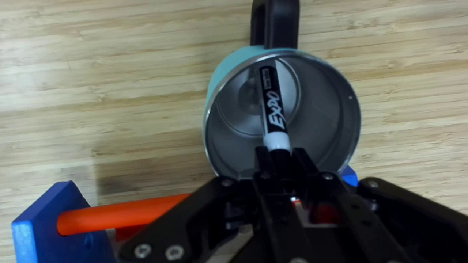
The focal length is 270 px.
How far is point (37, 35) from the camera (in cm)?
23.0
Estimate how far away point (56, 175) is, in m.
0.277
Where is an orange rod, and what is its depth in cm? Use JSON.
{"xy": [135, 213], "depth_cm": 21.4}
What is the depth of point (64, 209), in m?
0.224
